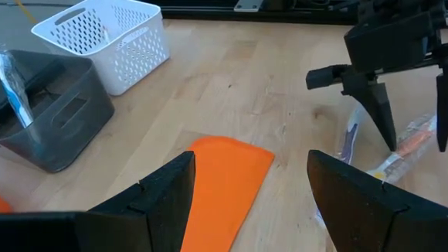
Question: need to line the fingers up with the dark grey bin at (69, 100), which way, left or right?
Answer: Left

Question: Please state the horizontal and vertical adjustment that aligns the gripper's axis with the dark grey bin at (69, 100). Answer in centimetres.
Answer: Left: 19.4cm, then down: 2.7cm

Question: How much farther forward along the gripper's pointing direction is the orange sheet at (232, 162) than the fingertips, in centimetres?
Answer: 15.1cm

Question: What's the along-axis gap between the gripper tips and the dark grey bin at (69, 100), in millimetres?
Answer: 181mm

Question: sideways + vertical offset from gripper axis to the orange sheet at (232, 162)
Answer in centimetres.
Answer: Left: 0.4cm, then down: 9.1cm

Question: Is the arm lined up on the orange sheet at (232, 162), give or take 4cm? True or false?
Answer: False

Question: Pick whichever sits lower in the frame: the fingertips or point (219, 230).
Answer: Point (219, 230)

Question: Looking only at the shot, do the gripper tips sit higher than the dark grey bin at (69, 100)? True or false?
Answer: False

